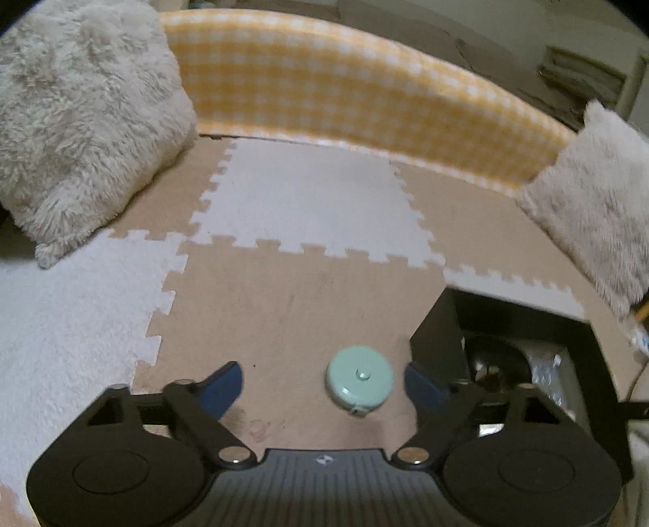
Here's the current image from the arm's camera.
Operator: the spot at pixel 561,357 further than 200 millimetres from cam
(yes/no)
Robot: yes
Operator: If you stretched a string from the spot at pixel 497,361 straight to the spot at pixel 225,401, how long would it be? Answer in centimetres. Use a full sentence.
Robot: The direct distance between the spot at pixel 497,361 and the spot at pixel 225,401 works out to 21.4 centimetres.
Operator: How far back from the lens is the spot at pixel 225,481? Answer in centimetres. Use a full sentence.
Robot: The spot at pixel 225,481 sits 5.1 centimetres from the camera.
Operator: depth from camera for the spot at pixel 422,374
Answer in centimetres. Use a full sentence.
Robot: The camera is separated from the spot at pixel 422,374 by 12.6 centimetres.
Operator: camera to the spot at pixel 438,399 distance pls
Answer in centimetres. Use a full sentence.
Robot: The range from the camera to the spot at pixel 438,399 is 10.9 centimetres.
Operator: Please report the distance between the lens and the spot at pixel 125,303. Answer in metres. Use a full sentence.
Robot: The range from the camera to the spot at pixel 125,303 is 0.220 metres.
